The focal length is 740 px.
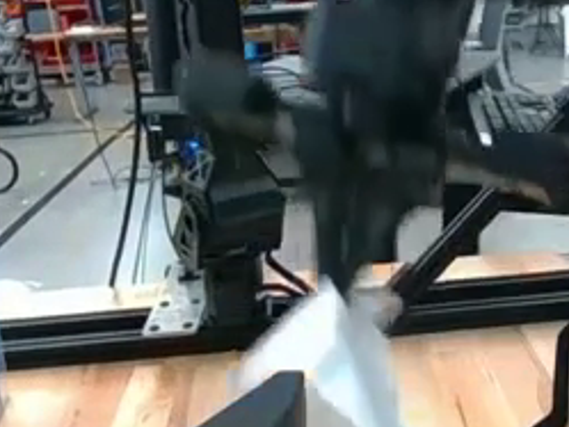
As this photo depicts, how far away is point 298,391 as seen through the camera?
3.97 inches

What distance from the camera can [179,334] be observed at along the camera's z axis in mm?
831

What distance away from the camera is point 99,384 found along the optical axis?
80.1 cm

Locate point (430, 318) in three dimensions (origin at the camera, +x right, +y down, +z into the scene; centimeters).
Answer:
(17.7, 12.6, 87.0)

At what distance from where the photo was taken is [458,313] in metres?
0.87

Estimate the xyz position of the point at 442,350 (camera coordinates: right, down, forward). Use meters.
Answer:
(0.182, 0.158, 0.828)

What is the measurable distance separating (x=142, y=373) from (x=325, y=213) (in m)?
0.53

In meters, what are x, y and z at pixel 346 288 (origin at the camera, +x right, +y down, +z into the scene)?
(0.029, 0.035, 0.343)

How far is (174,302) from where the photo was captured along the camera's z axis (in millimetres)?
889

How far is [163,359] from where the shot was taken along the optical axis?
84.3 cm

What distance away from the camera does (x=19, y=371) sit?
2.776 feet

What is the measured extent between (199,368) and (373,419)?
1.646ft

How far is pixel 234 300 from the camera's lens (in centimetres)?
79.9

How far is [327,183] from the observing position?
0.34m

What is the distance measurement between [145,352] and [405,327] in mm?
301
